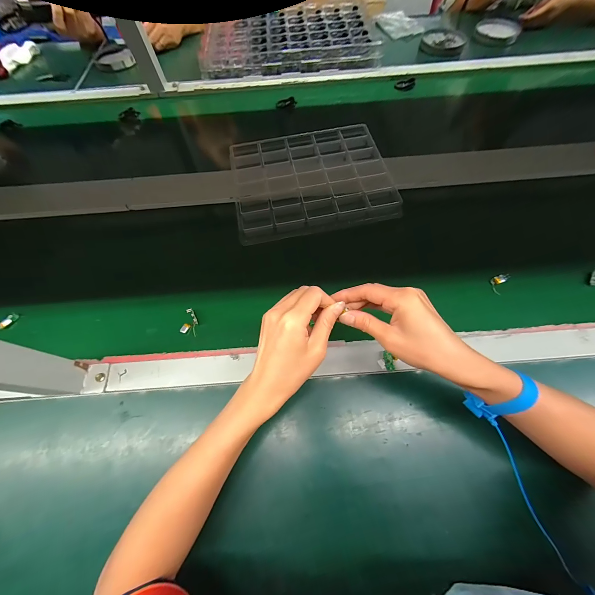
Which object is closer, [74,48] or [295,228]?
[295,228]

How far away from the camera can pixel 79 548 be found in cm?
29.9

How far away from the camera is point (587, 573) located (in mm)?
290

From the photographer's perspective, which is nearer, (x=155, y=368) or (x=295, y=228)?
(x=155, y=368)

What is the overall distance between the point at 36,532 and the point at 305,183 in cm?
61.4

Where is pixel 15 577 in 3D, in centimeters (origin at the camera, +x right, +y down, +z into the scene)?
(-31.3, 31.1, 29.3)

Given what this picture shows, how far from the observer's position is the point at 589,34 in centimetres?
74.7

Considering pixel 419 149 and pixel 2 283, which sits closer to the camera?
pixel 2 283

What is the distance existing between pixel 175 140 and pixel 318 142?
498 millimetres

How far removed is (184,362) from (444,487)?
36.2cm

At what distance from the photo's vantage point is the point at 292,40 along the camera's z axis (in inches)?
27.44

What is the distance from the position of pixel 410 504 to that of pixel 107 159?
1.147 m

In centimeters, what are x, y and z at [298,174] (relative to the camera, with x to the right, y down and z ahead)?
(0.2, -23.8, 50.8)

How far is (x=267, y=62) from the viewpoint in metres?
0.667

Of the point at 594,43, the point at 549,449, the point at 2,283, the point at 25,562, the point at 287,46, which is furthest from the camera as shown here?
the point at 594,43

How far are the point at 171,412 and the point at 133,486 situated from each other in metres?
0.086

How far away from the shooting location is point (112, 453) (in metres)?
0.331

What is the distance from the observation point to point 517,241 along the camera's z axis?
2.539 feet

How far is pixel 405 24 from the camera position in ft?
2.542

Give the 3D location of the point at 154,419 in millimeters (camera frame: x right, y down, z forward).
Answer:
(-188, 160, 347)

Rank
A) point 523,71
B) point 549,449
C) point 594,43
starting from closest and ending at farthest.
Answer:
point 549,449 → point 594,43 → point 523,71

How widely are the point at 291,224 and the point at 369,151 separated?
235 millimetres

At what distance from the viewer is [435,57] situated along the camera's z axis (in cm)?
72.8
